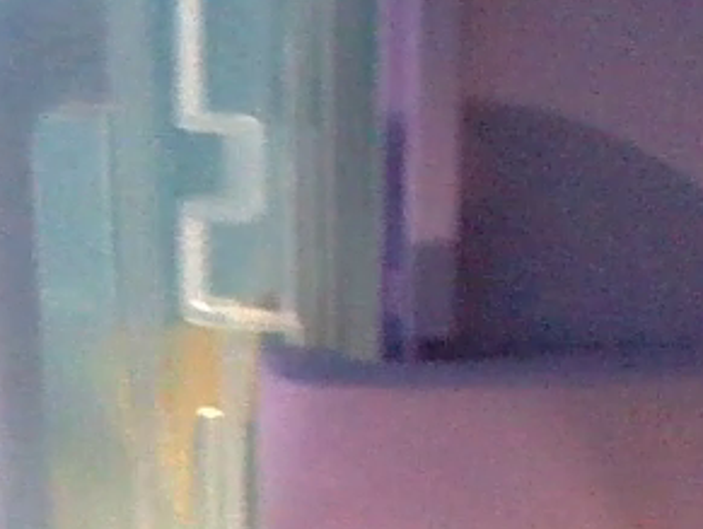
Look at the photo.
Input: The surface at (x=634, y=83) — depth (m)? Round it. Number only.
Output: 0.08
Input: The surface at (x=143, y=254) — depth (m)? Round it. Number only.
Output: 0.11
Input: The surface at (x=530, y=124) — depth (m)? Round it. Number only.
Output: 0.08
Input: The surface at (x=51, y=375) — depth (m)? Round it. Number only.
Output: 0.11
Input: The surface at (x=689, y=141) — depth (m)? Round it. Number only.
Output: 0.08
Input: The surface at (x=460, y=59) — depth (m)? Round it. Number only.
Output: 0.08
